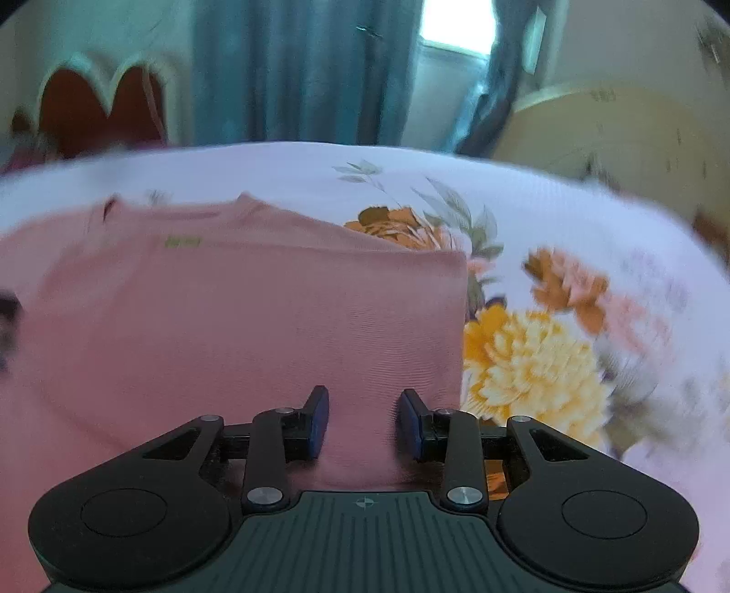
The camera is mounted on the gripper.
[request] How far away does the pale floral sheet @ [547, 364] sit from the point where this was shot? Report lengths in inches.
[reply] 7.4 inches from the camera.
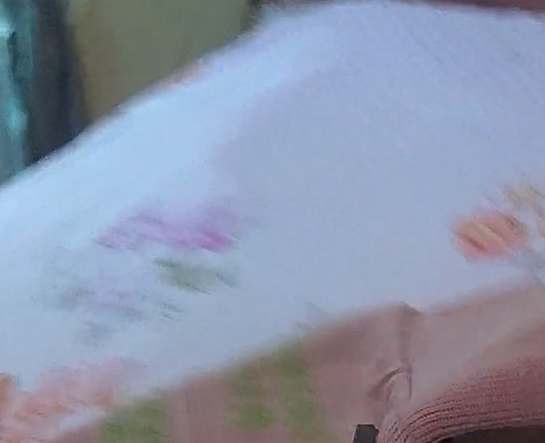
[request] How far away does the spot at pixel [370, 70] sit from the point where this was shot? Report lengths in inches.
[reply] 17.9 inches from the camera.
